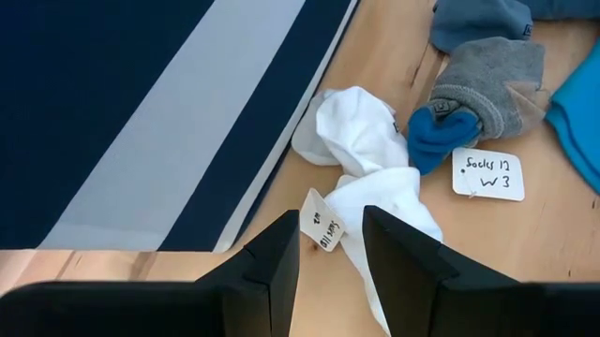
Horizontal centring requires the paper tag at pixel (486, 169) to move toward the left.
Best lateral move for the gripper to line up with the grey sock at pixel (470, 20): right.
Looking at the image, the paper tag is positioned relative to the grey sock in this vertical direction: down.
